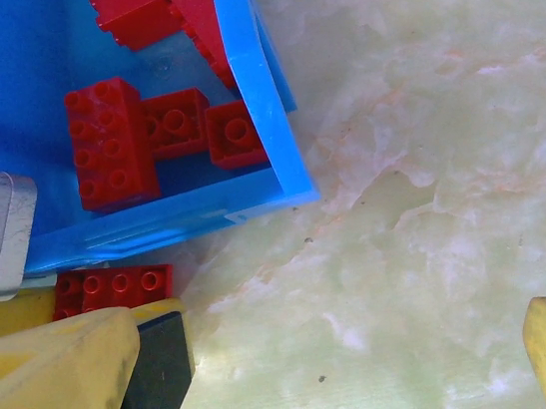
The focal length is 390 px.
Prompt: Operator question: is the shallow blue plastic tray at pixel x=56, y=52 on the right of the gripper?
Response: No

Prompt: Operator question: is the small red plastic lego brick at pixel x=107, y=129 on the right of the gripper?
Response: No

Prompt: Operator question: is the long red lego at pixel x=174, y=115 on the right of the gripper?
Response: No

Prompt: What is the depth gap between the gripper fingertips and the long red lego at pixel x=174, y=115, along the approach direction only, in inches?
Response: 5.5

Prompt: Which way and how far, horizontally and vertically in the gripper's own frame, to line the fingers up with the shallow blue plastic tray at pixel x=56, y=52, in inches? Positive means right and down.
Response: [-6.8, -1.5]

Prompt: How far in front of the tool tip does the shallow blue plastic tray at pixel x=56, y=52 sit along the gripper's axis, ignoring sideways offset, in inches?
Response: 7.3

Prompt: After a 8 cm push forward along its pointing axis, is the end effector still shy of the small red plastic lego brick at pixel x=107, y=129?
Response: Yes

